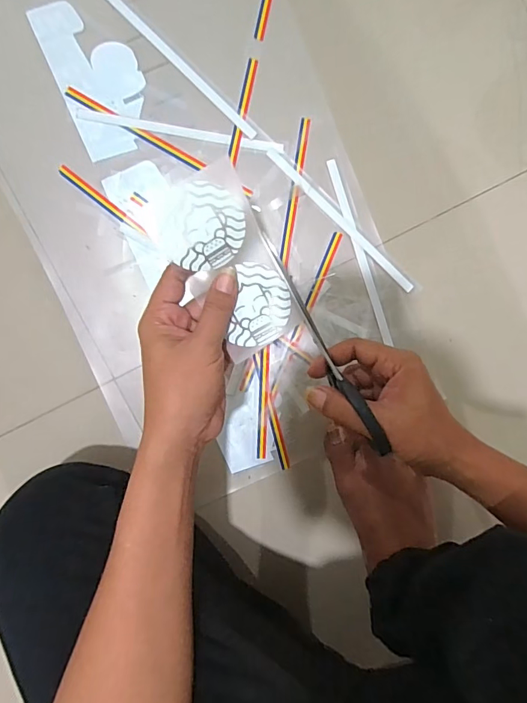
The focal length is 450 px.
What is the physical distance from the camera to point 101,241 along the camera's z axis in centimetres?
48.8

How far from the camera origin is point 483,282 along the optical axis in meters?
0.51

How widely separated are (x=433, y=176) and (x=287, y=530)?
0.44 meters

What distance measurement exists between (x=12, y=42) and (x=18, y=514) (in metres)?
0.47

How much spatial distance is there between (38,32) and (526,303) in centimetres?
61.4

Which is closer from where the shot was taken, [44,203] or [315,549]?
[44,203]

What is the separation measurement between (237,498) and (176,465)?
0.690 ft

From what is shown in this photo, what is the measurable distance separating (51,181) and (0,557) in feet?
1.20

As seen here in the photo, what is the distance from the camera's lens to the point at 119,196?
483mm

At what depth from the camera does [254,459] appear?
0.52 metres

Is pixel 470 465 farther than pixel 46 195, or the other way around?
pixel 46 195

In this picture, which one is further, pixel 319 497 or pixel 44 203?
pixel 319 497

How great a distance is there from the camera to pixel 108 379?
505mm

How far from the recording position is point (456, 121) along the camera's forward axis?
1.577 feet

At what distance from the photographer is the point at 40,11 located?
1.498ft

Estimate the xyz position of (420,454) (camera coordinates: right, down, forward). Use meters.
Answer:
(0.124, 0.081, 0.353)

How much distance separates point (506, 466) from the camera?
1.156ft

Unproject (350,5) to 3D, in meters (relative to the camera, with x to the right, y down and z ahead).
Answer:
(0.092, -0.368, 0.457)

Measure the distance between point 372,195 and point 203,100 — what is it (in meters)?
0.21

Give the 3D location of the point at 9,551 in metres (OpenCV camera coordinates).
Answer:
(-0.218, 0.171, 0.397)

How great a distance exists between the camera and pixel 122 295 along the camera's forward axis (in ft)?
1.62
